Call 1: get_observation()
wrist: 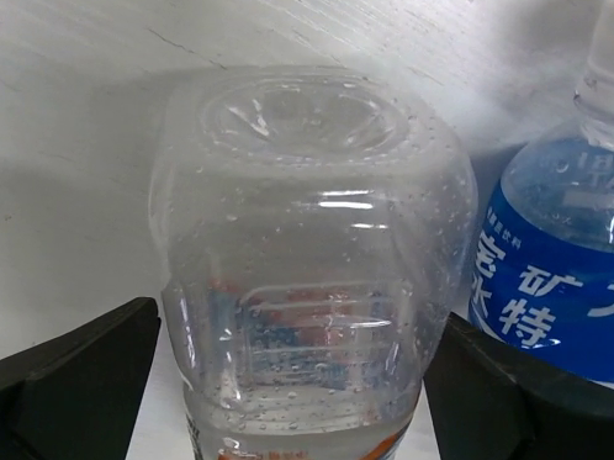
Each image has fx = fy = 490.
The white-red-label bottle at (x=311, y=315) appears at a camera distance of 9.9 cm.
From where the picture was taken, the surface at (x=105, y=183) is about 13.9 cm away.
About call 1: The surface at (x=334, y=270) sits 9.9 cm from the camera.
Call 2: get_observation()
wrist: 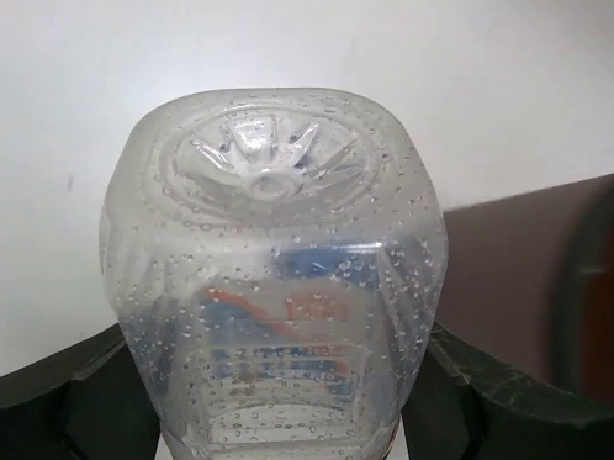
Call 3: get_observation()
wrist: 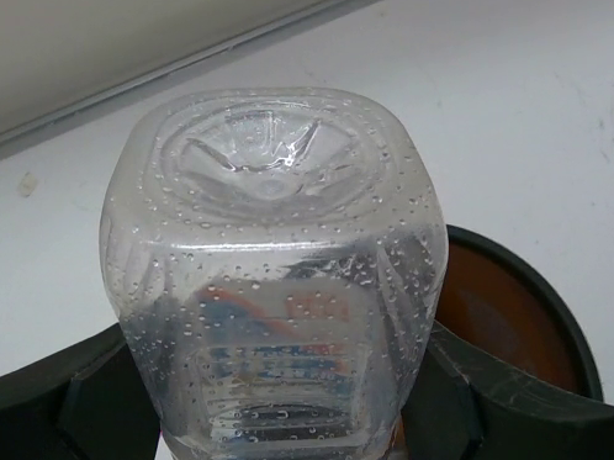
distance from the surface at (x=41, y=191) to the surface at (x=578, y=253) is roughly 63.0 cm
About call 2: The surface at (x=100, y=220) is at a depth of 38.1 cm.
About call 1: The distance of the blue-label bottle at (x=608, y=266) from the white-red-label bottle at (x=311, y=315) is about 7.1 cm.
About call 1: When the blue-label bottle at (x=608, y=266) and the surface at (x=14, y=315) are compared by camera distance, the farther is the surface at (x=14, y=315).
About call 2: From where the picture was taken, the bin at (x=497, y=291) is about 29.6 cm away.
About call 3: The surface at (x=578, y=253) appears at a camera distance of 53.1 cm.
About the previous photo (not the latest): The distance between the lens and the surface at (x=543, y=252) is 25.9 cm.
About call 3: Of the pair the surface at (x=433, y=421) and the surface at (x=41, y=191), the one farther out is the surface at (x=41, y=191).
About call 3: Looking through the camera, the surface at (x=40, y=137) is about 61.5 cm away.
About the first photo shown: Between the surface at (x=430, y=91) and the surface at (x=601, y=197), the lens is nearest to the surface at (x=601, y=197).
